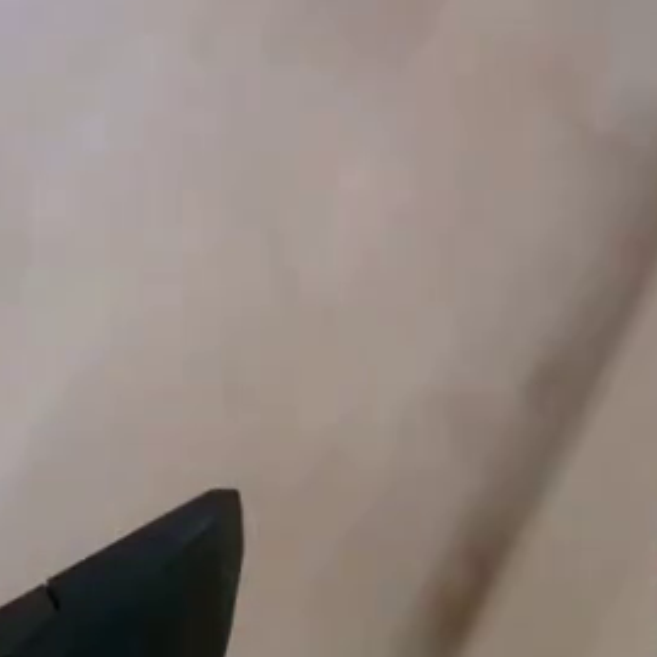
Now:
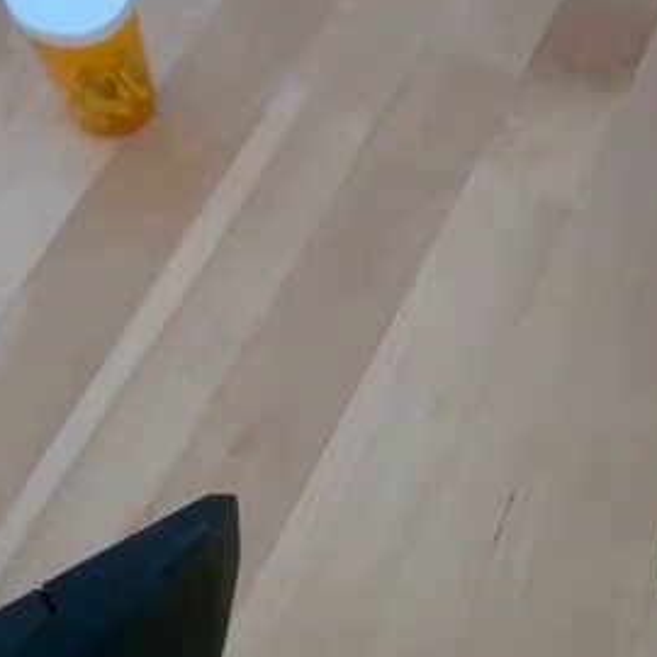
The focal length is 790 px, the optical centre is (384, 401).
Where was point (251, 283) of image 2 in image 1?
out of view
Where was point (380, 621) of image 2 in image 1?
[62, 121]
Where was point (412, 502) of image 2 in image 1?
[109, 2]
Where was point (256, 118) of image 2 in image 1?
out of view
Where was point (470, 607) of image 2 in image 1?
[162, 114]
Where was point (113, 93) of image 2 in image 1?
out of view
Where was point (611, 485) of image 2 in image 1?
[336, 4]
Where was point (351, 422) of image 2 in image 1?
out of view
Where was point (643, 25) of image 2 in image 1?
out of view
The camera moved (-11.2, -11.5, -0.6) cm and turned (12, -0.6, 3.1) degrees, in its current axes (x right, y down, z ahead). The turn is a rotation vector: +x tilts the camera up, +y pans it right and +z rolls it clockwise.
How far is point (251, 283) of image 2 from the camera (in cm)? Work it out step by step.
Match in image 1: out of view, so can't triangulate
Estimated depth ≈ 32.8 cm
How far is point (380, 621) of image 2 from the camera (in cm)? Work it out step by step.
Match in image 1: (62, 121)
Lens distortion: small
Corrected for the turn = (62, 121) rotated by (-12, 0.6, -3.1) degrees = (77, 314)
Disparity in y = 314 - 621 = -307 px
Pixels from centre = 314 - 401 = -87 px
Depth = (focal length · move down - pixels from centre · move ahead) / disparity = (790 · (-11.5) - (-87) · (-0.6)) / (-307) = (-9085 - 52.2) / (-307) = -9137.2 / (-307) = 29.8 cm
